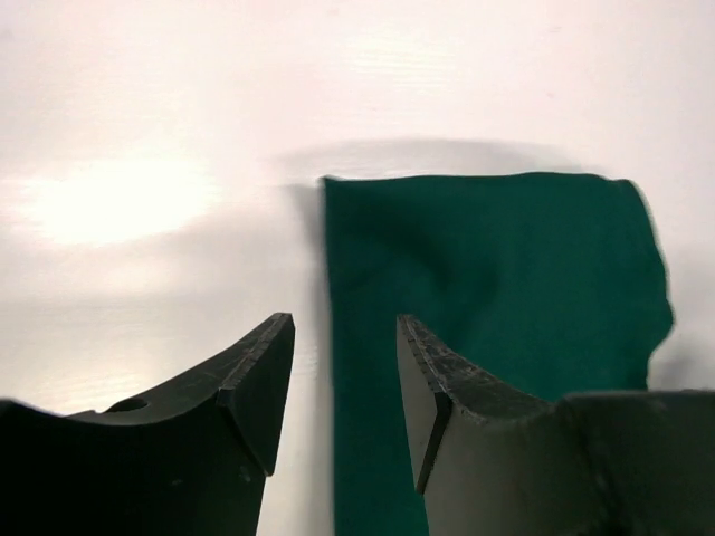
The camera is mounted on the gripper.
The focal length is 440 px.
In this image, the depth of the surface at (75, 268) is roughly 249 mm.
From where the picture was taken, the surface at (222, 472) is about 79 mm away.
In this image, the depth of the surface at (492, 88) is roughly 325 mm.
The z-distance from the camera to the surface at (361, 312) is 283 mm.
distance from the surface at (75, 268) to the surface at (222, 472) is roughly 223 mm
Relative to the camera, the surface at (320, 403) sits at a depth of 307 mm.
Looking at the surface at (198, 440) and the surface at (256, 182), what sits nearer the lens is the surface at (198, 440).
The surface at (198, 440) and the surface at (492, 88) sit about 330 mm from each other.
